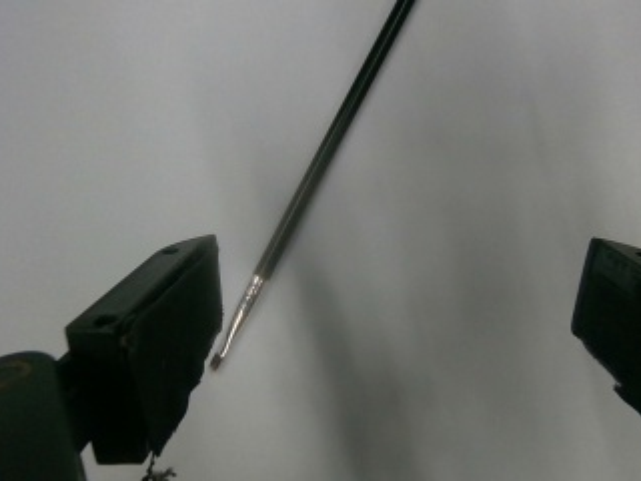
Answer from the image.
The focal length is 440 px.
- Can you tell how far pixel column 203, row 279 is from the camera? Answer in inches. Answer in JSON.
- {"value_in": 3.4}
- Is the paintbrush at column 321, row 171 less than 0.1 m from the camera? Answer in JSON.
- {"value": false}
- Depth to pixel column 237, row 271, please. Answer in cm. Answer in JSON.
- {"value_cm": 15.2}
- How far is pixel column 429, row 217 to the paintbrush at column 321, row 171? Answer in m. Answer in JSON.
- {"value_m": 0.042}
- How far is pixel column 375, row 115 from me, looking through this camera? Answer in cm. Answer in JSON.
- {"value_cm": 15.1}
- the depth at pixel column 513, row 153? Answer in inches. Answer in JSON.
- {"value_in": 6.0}
